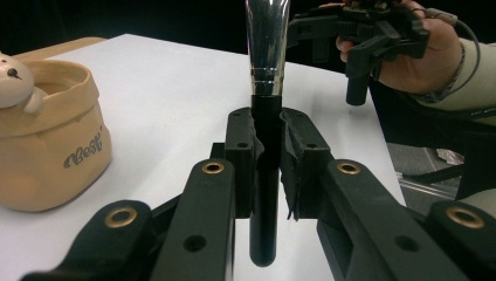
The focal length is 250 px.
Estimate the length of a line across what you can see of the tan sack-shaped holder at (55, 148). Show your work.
Actual size ≈ 10.6 cm
Edge pixels: (55, 61), (55, 205)
Apparent size = 205 − 61 = 144 px
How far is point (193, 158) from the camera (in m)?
0.24
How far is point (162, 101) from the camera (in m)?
0.32
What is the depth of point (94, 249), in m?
0.05
